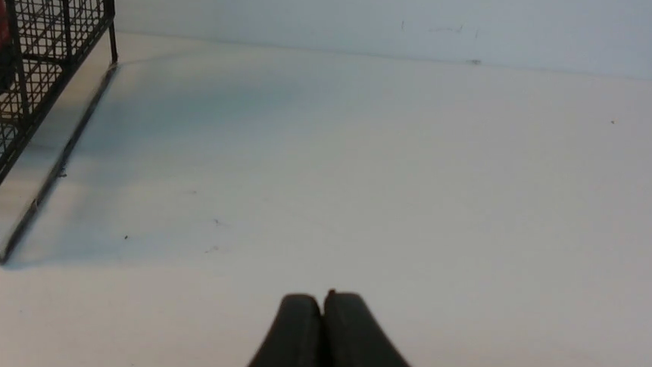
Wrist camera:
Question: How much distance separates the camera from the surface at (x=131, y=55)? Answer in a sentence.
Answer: The z-distance from the camera to the surface at (x=131, y=55) is 54.1 cm.

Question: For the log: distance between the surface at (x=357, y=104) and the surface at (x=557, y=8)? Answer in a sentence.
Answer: As the crow flies, the surface at (x=357, y=104) to the surface at (x=557, y=8) is 19.8 cm.

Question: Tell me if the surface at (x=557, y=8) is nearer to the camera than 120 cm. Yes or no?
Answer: Yes.

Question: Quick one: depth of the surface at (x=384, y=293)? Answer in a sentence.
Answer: The picture puts the surface at (x=384, y=293) at a depth of 35.0 cm.

